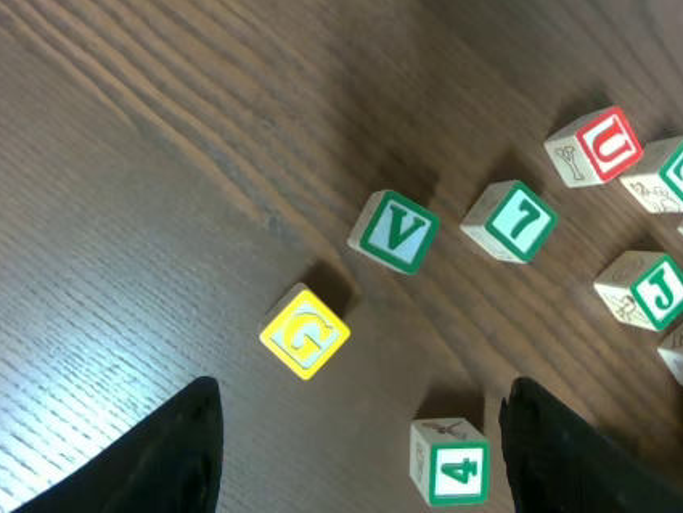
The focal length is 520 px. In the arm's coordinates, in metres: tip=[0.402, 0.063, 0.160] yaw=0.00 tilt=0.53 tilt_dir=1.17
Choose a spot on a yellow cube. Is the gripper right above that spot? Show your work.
Yellow cube: pixel (307, 333)
Where the gripper would land: (287, 309)
Gap right in the picture ≈ 0.010 m
Gap up in the picture ≈ -0.011 m
Picture right, in the arm's axes = (cos(yaw), sin(yaw)) = (cos(0.00), sin(0.00)) = (1.000, 0.000)
Picture up, in the arm's axes = (-sin(yaw), cos(yaw)) = (0.000, 1.000)
Move = gap right · picture right + gap up · picture up = 0.010 · (1.000, 0.000) + (-0.011) · (0.000, 1.000) = (0.010, -0.011) m
Target = tip + move = (0.402, 0.063) + (0.010, -0.011) = (0.412, 0.052) m
Distance to move = √(0.010² + (-0.011)²) = 0.015 m
Lined up (within 0.02 m)? 0.015 < 0.02, so yes
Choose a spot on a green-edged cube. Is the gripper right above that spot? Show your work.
Green-edged cube: pixel (396, 229)
Where the gripper would land: (287, 309)
Gap right in the picture ≈ 0.049 m
Gap up in the picture ≈ 0.035 m
Picture right, in the arm's axes = (cos(yaw), sin(yaw)) = (cos(0.00), sin(0.00)) = (1.000, 0.000)
Picture up, in the arm's axes = (-sin(yaw), cos(yaw)) = (0.000, 1.000)
Move = gap right · picture right + gap up · picture up = 0.049 · (1.000, 0.000) + 0.035 · (0.000, 1.000) = (0.049, 0.035) m
Target = tip + move = (0.402, 0.063) + (0.049, 0.035) = (0.451, 0.098) m
Distance to move = √(0.049² + 0.035²) = 0.060 m
Lined up (within 0.02 m)? 0.060 ≥ 0.02, so no
